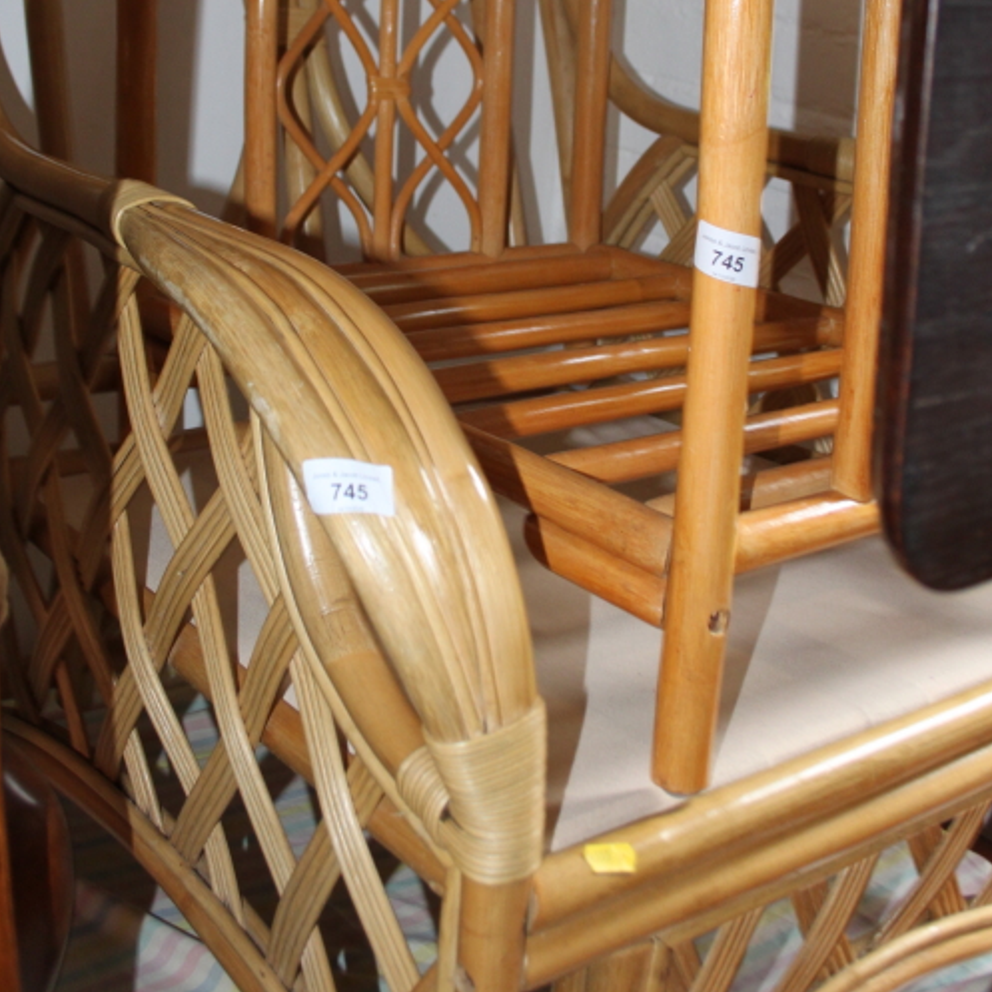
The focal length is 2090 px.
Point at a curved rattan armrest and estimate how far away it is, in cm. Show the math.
Pixel: (394, 553)
Endpoints: (184, 206), (537, 859)
Span in the image = sqrt((537 - 184)^2 + (859 - 206)^2) = 742 px
Real span ≈ 31.6 cm
Depth = focal length * real span / span in the image = 2090 * 31.6 / 742 = 89.0 cm
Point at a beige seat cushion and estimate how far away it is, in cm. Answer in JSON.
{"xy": [777, 659], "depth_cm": 113.6}
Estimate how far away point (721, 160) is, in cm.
91.4
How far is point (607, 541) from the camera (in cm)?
102.4
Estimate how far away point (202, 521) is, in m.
1.069
